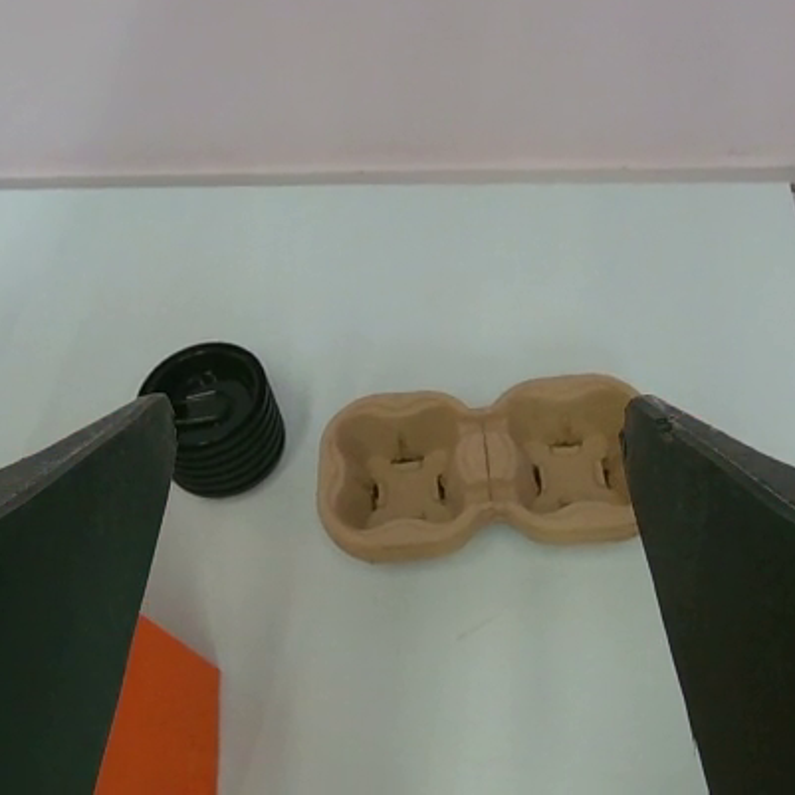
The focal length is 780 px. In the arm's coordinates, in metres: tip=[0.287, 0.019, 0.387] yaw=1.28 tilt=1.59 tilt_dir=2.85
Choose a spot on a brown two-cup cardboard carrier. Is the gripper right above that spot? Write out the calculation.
Brown two-cup cardboard carrier: pixel (476, 468)
Spot straight below the gripper: (481, 777)
Error right in the picture ≈ 0.010 m
Error up in the picture ≈ 0.154 m
Picture right, in the arm's axes = (cos(yaw), sin(yaw)) = (cos(1.28), sin(1.28)) = (0.287, 0.958)
Picture up, in the arm's axes = (-sin(yaw), cos(yaw)) = (-0.958, 0.287)
Move = error right × picture right + error up × picture up = 0.010 × (0.287, 0.958) + 0.154 × (-0.958, 0.287) = (-0.145, 0.054) m
Target = tip + move = (0.287, 0.019) + (-0.145, 0.054) = (0.142, 0.073) m
Distance to move = √((-0.145)² + 0.054²) = 0.155 m
Lined up (within 0.02 m)? 0.155 ≥ 0.02, so no
